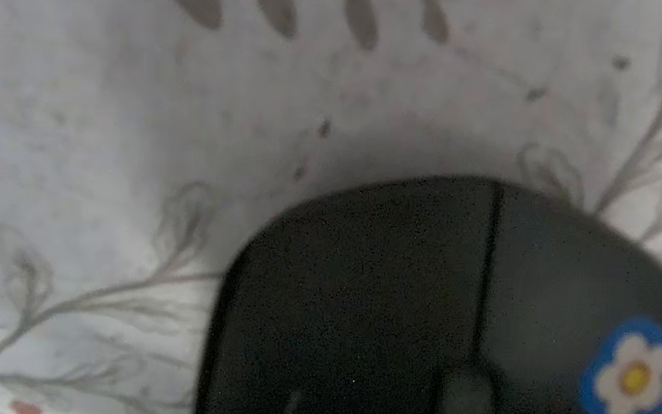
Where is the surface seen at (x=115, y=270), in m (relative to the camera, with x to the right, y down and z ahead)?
(-0.028, 0.008, 0.073)

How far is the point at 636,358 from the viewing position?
56 mm

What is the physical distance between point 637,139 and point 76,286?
0.243 feet

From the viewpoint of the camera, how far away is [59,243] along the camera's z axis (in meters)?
0.07

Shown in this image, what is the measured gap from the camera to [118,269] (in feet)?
0.24

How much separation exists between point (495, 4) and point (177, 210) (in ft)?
0.14

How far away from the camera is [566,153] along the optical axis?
5.8 centimetres

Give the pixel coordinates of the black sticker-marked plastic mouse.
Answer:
[438, 411]

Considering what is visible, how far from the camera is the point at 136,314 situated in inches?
3.02

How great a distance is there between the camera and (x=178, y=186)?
65 millimetres

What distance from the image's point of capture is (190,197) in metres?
0.07

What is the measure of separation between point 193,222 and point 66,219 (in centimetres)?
1.6

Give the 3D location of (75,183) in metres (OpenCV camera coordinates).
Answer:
(-0.030, -0.003, 0.066)

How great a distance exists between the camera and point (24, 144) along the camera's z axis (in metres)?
0.06

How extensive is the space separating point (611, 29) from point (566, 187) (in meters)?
0.02
